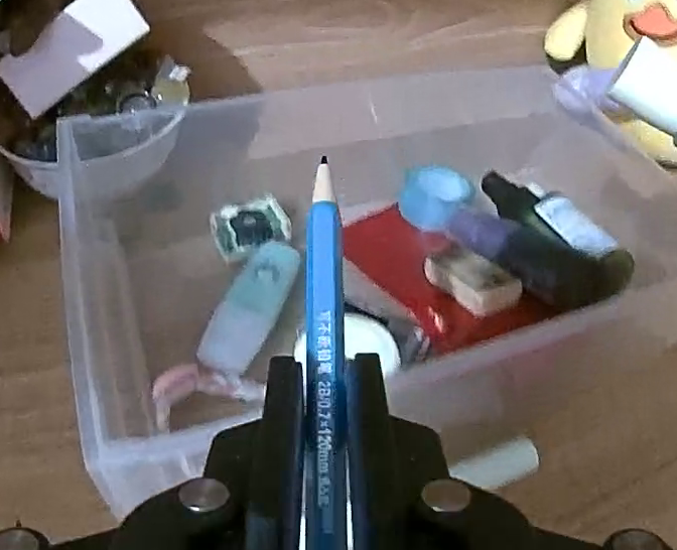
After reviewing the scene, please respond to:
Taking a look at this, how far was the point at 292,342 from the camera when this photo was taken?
0.267 m

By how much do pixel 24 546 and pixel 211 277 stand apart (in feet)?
0.746

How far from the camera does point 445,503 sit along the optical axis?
79mm

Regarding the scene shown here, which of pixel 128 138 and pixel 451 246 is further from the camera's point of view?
pixel 451 246

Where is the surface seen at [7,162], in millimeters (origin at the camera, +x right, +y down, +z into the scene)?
(-176, -57, 293)

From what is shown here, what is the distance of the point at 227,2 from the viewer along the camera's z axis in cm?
34.0

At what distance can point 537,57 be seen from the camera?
1.475 ft

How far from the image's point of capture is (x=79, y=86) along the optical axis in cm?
28.7

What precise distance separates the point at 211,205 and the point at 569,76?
0.261m

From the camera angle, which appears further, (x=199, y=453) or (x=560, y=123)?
(x=560, y=123)

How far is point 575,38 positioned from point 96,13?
0.335 meters

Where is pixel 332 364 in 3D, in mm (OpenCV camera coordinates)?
(-1, 18, 125)

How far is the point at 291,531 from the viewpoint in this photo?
7.9 cm

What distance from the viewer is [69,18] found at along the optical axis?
0.248 metres

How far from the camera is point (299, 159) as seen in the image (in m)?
0.304

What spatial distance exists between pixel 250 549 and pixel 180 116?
220 mm

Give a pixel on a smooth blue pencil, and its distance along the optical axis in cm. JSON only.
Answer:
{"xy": [324, 375], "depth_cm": 12.2}

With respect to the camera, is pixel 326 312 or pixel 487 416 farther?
pixel 487 416
